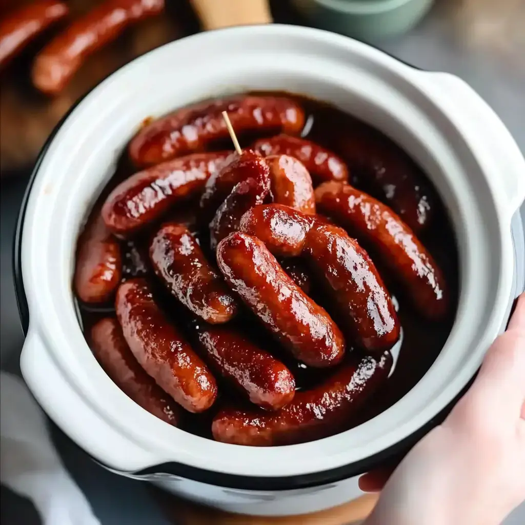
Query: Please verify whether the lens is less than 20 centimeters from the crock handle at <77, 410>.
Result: nope
